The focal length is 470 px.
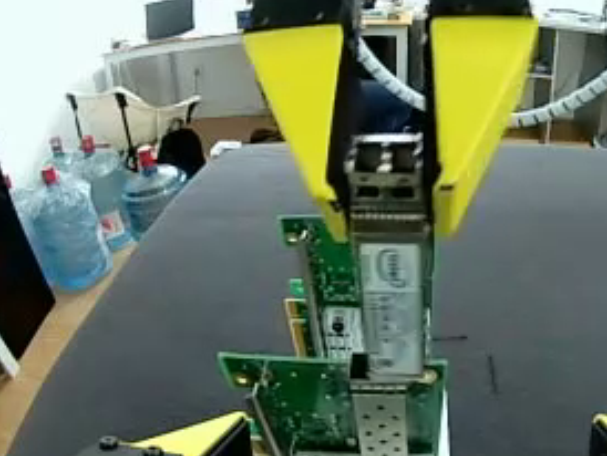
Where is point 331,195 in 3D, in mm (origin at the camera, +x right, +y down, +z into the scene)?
(6, -7, 104)

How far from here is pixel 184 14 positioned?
2.49 metres

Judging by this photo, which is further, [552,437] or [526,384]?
[526,384]

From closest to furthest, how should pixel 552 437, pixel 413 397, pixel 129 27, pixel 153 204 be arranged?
1. pixel 413 397
2. pixel 552 437
3. pixel 153 204
4. pixel 129 27

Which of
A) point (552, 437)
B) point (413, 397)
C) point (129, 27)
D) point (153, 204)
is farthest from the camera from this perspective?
point (129, 27)

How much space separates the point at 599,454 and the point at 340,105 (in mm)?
106

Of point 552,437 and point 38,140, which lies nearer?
point 552,437

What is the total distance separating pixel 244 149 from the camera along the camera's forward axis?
0.67 metres

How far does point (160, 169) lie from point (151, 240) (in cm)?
121.5

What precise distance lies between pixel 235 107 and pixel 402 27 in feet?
4.91

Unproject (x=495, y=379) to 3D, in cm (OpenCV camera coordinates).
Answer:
(12.4, 10.2, 27.9)

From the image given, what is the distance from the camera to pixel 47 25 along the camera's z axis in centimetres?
202.7

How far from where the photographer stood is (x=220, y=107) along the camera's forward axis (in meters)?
3.27

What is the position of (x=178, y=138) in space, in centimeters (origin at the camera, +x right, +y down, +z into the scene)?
(-59.0, -40.8, 208.1)

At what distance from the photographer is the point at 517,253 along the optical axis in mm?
388

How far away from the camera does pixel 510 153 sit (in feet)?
1.86

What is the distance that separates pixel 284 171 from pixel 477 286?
30.8 centimetres

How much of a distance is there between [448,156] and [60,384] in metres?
0.36

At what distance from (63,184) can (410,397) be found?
1857 millimetres

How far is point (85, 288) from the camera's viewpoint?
1.77 metres

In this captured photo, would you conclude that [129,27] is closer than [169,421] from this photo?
No

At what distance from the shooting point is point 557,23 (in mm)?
2027

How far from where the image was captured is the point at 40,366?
141.4cm
